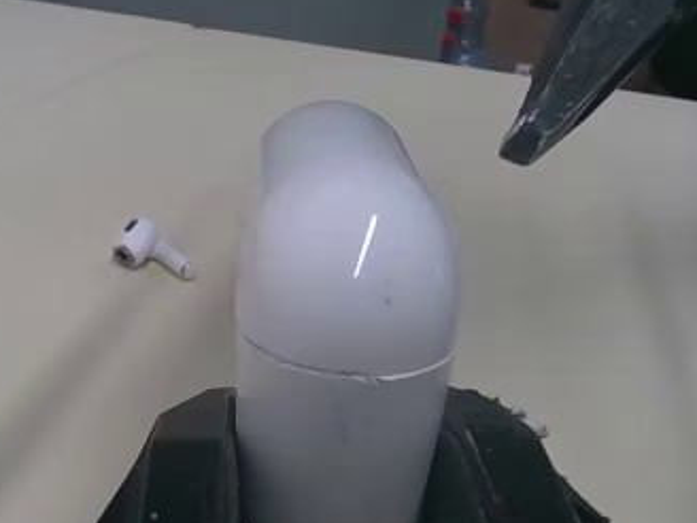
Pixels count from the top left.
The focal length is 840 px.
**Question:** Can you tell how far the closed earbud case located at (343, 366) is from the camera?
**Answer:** 7.0 cm

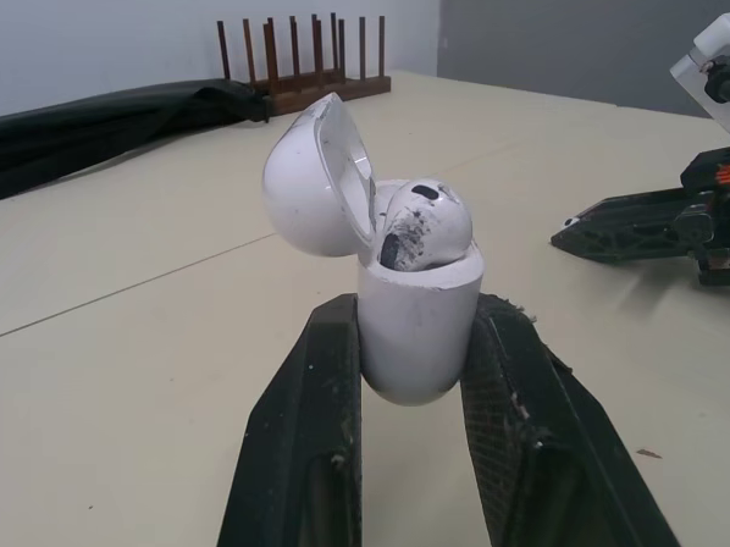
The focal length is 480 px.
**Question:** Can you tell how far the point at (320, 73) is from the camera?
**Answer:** 65.1 cm

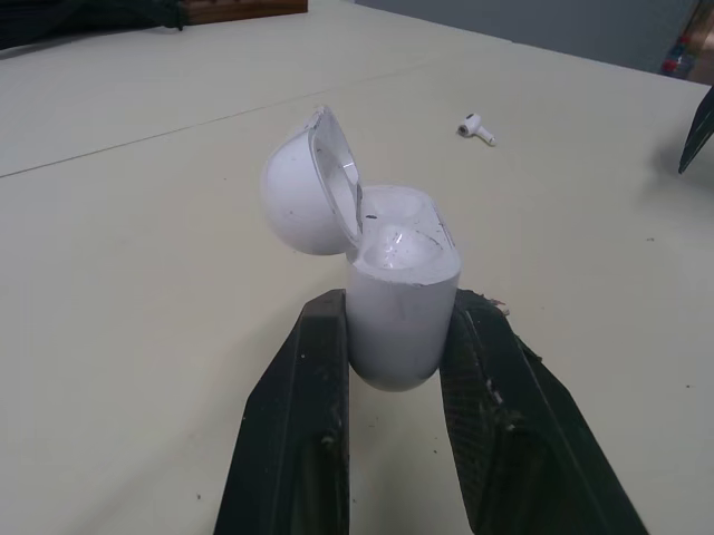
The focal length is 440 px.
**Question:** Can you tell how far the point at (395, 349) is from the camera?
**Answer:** 7.7 cm

